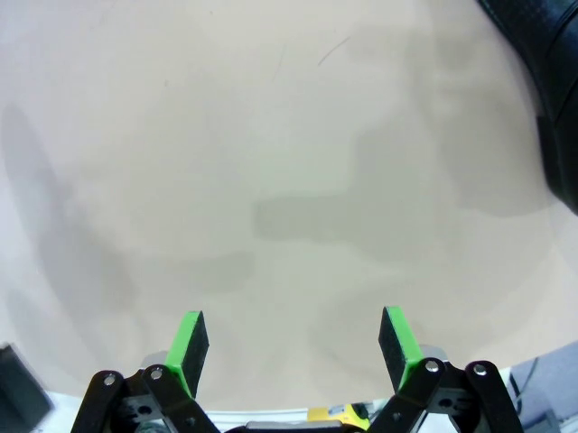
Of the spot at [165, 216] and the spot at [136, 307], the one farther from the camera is the spot at [136, 307].
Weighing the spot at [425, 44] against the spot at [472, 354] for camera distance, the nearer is the spot at [425, 44].
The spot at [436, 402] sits 8.3cm from the camera.
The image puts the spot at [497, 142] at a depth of 19.3cm.
